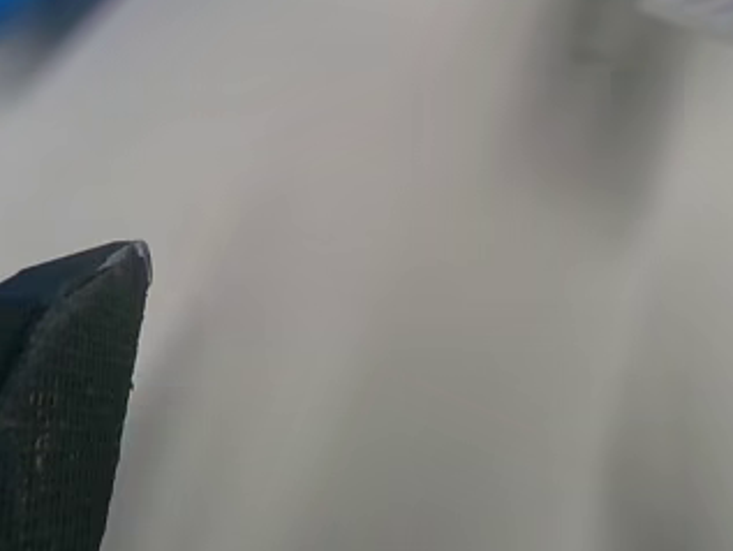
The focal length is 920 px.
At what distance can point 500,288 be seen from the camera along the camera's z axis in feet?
0.526

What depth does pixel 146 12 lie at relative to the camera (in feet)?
0.678

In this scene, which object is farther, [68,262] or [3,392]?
[68,262]

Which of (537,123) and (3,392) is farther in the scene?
(537,123)

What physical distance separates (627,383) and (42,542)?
9.8 cm

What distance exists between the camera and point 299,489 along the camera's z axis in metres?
0.141

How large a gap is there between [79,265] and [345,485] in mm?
66

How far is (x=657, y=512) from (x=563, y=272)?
0.148 feet

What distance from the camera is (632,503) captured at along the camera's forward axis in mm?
135

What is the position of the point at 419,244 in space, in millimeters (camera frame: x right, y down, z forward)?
(10, -6, 167)

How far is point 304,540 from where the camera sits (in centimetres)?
13.7

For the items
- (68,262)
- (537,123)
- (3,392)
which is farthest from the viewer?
(537,123)

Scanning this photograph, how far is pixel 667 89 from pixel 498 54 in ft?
0.119

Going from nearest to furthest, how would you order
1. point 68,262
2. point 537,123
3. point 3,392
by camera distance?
point 3,392, point 68,262, point 537,123

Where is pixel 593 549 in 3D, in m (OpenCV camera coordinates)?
(0.032, 0.039, 0.133)

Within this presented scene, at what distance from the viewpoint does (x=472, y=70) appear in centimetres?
19.1

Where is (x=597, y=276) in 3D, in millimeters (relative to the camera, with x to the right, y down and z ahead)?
(41, 0, 160)

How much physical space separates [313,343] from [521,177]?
0.053 m

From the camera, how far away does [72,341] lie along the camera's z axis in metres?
0.080

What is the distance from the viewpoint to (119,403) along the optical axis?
94mm

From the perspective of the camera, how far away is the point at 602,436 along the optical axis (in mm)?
141
